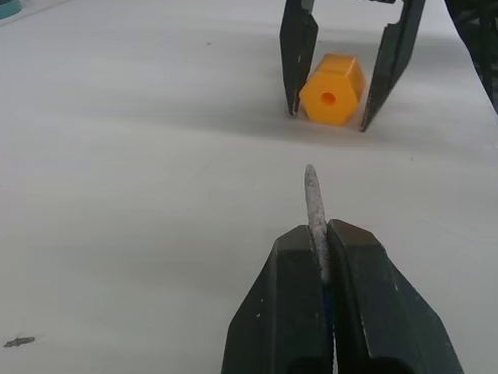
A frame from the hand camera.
How far should the jaws open to grab the small orange-yellow plastic block? (Unit: millimetres) A rough figure will do. Spell it out.
twenty-eight millimetres

Compute the real length of the small orange-yellow plastic block. (Unit: millimetres) A rough figure will do. Spell it out.
forty millimetres

Where along the depth axis is the small orange-yellow plastic block, counting from the camera? (Unit: millimetres) A rough figure will do. Spell it out.
two hundred twelve millimetres

